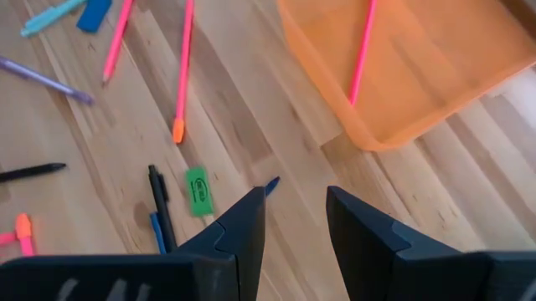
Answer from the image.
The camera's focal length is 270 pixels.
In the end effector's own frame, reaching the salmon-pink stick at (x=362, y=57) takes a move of 8.8 centimeters to the right, 4.8 centimeters up and 22.3 centimeters forward.
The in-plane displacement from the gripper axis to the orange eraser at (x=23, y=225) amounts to 27.1 centimeters to the left and 11.4 centimeters down.
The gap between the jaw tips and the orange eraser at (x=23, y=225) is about 32.5 centimeters.
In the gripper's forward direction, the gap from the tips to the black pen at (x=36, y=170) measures 16.5 centimeters.
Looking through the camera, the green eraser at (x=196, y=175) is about 28.8 centimeters away.
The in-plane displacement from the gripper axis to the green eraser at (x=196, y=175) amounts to 9.3 centimeters to the left and 6.9 centimeters down.
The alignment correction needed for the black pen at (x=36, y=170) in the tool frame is 26.5 centimeters to the left and 6.5 centimeters down.
